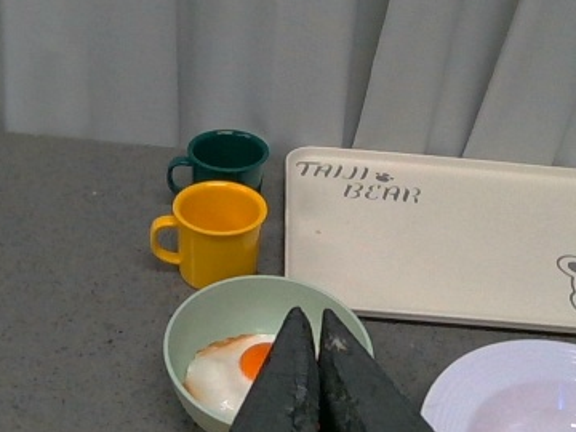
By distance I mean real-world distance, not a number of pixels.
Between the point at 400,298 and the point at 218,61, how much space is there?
0.33 meters

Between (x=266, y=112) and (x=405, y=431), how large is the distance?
664 mm

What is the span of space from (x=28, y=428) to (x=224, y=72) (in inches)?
16.90

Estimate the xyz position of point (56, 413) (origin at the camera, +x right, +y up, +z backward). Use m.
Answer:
(-0.154, -0.132, -0.415)

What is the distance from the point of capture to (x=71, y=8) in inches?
25.75

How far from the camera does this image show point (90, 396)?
431 millimetres

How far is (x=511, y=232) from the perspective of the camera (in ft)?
2.14

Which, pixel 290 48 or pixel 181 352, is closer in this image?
pixel 181 352

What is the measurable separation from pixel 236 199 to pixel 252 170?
46 millimetres

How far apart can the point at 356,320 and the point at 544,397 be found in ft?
0.47

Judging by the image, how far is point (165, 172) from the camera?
696mm

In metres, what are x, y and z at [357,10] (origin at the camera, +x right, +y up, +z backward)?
(0.070, 0.210, -0.656)

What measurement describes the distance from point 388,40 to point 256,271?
27.5 centimetres

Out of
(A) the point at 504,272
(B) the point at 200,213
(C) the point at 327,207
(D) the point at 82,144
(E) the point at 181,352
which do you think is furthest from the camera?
(D) the point at 82,144

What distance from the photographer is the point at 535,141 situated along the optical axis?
0.73m

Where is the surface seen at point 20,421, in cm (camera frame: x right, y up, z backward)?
(-17.6, -13.5, -40.7)

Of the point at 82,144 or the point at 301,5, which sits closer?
the point at 301,5

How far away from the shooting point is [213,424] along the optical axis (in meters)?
0.36

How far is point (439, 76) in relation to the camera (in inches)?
27.00

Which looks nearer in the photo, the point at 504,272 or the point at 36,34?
the point at 504,272

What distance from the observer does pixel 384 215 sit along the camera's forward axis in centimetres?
65.6

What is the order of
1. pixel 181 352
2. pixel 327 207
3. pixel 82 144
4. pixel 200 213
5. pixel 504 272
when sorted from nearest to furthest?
pixel 181 352
pixel 200 213
pixel 504 272
pixel 327 207
pixel 82 144

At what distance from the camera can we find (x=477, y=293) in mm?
568
